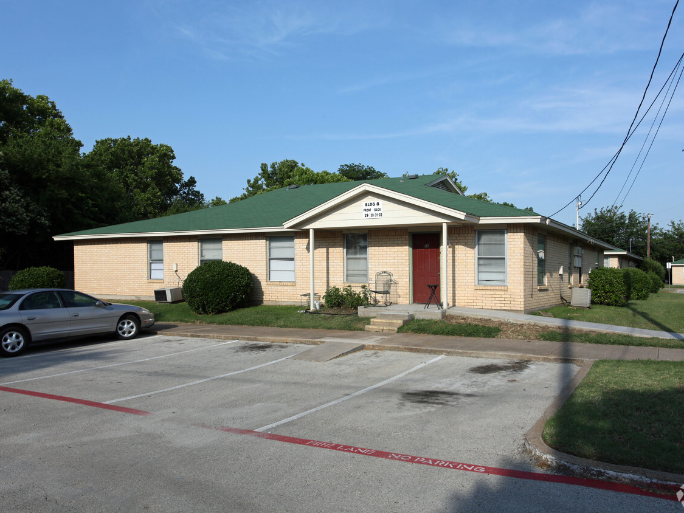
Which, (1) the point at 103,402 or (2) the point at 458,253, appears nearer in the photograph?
(1) the point at 103,402

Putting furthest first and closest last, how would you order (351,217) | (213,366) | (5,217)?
(5,217)
(351,217)
(213,366)

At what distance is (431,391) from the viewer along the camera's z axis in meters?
7.77

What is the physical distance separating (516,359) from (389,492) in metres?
6.65

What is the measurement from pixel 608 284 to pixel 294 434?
58.7ft

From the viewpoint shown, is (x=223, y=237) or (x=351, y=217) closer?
(x=351, y=217)

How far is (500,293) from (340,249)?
550 centimetres

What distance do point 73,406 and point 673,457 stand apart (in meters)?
7.15

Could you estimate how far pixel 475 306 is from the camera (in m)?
15.5

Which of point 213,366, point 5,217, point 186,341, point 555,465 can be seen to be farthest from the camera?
point 5,217

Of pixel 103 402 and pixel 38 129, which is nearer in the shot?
pixel 103 402

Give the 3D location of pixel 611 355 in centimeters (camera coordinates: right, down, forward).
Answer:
(518, 190, 993)

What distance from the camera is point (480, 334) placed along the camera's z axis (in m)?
12.5

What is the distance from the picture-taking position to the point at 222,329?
1500 centimetres

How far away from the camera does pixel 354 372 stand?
30.4 ft

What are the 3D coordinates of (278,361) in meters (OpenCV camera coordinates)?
(-1.30, 2.16, 10.52)

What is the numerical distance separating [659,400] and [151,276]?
19637 mm

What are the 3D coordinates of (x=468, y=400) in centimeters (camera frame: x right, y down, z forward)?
(177, 202, 720)

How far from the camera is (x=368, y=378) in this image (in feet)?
28.7

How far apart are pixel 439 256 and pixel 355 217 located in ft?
9.57

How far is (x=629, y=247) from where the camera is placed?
199 ft

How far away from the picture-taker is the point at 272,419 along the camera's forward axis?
640 cm

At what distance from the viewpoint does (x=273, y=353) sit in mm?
11458
